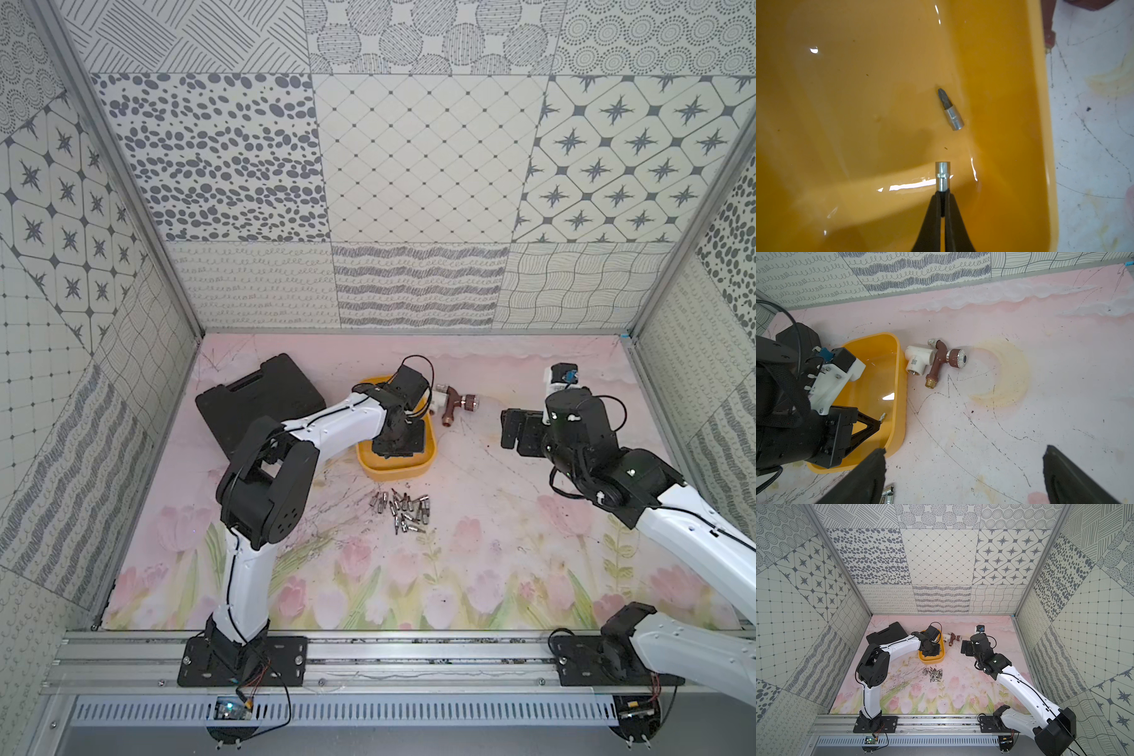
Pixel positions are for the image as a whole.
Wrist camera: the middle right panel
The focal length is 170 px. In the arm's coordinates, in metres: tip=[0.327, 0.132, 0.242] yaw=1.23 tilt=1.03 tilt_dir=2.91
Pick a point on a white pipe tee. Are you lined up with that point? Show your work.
White pipe tee: pixel (919, 362)
Where the gripper would land, going straight down: (986, 466)
Gap right in the image ~ -0.130 m
Gap up in the image ~ 0.181 m
Image right, in the arm's axes = (cos(yaw), sin(yaw)) = (cos(1.23), sin(1.23)) = (0.334, 0.942)
Image up, in the arm's axes = (-sin(yaw), cos(yaw)) = (-0.942, 0.334)
Move = gap right * image right + gap up * image up = -0.130 * (0.334, 0.942) + 0.181 * (-0.942, 0.334) = (-0.214, -0.062) m
New position = tip + move = (0.327, 0.132) + (-0.214, -0.062) = (0.113, 0.070) m
Distance to move = sqrt((-0.214)**2 + (-0.062)**2) = 0.223 m
Lined up (within 0.02 m)? 0.223 >= 0.02, so no
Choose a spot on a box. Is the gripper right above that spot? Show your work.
Box: pixel (895, 395)
Where the gripper would land, going straight down: (986, 466)
Gap right in the image ~ -0.151 m
Gap up in the image ~ 0.100 m
Image right, in the arm's axes = (cos(yaw), sin(yaw)) = (cos(1.23), sin(1.23)) = (0.334, 0.942)
Image up, in the arm's axes = (-sin(yaw), cos(yaw)) = (-0.942, 0.334)
Move = gap right * image right + gap up * image up = -0.151 * (0.334, 0.942) + 0.100 * (-0.942, 0.334) = (-0.145, -0.109) m
New position = tip + move = (0.327, 0.132) + (-0.145, -0.109) = (0.182, 0.023) m
Distance to move = sqrt((-0.145)**2 + (-0.109)**2) = 0.181 m
Lined up (within 0.02 m)? 0.181 >= 0.02, so no
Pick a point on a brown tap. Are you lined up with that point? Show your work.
Brown tap: pixel (941, 359)
Where the gripper would land, going straight down: (986, 466)
Gap right in the image ~ -0.084 m
Gap up in the image ~ 0.188 m
Image right, in the arm's axes = (cos(yaw), sin(yaw)) = (cos(1.23), sin(1.23)) = (0.334, 0.942)
Image up, in the arm's axes = (-sin(yaw), cos(yaw)) = (-0.942, 0.334)
Move = gap right * image right + gap up * image up = -0.084 * (0.334, 0.942) + 0.188 * (-0.942, 0.334) = (-0.205, -0.016) m
New position = tip + move = (0.327, 0.132) + (-0.205, -0.016) = (0.122, 0.116) m
Distance to move = sqrt((-0.205)**2 + (-0.016)**2) = 0.206 m
Lined up (within 0.02 m)? 0.206 >= 0.02, so no
